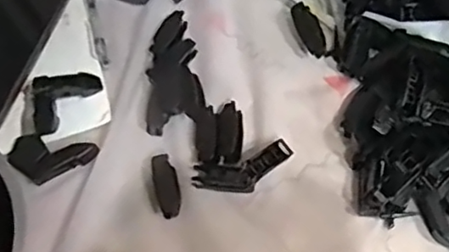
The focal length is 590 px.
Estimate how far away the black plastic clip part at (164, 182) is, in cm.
45.5
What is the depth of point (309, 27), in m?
0.519
